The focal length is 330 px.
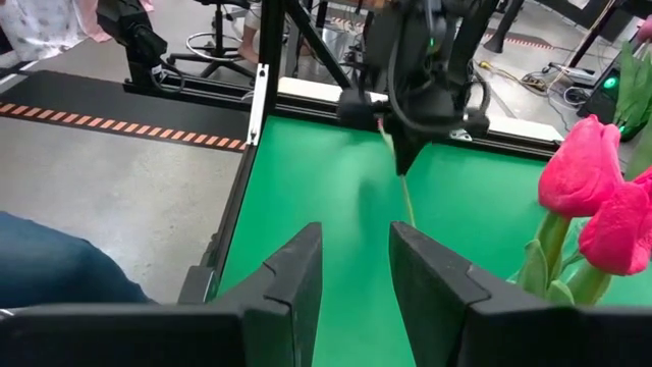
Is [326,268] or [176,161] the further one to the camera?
[176,161]

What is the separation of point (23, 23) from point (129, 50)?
7.784ft

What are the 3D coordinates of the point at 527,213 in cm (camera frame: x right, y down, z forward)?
(37.5, 6.1, 60.4)

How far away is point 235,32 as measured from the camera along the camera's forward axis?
8.955ft

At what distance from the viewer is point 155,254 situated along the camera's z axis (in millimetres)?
1338

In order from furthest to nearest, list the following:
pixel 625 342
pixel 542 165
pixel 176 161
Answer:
pixel 176 161 > pixel 542 165 > pixel 625 342

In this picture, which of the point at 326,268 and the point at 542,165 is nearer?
the point at 326,268

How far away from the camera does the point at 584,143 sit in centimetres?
14.2

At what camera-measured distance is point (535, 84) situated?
3606 millimetres

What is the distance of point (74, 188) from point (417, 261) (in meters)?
1.86

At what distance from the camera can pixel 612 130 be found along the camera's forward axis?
0.14 m

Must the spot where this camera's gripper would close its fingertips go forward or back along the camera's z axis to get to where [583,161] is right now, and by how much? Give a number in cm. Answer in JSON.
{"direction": "forward", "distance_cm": 2.9}

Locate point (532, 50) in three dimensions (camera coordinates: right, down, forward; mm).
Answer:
(2801, -1755, 4397)

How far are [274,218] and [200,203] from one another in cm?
120.4

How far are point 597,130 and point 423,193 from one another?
459 mm

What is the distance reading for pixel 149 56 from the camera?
2.053ft

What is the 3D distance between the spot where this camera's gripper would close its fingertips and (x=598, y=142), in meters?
0.12

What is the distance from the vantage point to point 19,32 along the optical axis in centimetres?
214.5

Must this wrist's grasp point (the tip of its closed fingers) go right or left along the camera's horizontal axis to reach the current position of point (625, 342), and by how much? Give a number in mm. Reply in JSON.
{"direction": "right", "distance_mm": 21}

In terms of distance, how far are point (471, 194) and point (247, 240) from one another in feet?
1.38

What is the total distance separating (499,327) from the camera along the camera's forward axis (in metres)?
0.05

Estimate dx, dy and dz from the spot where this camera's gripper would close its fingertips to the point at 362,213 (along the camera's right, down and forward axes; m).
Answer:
(0.050, 0.034, 0.423)

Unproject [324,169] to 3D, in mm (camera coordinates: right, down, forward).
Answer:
(0, -20, 597)

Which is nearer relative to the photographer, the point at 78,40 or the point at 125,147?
the point at 125,147

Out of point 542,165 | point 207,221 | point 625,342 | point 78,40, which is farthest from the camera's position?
point 78,40

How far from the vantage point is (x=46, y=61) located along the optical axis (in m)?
2.29

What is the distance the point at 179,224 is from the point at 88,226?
1.195 feet
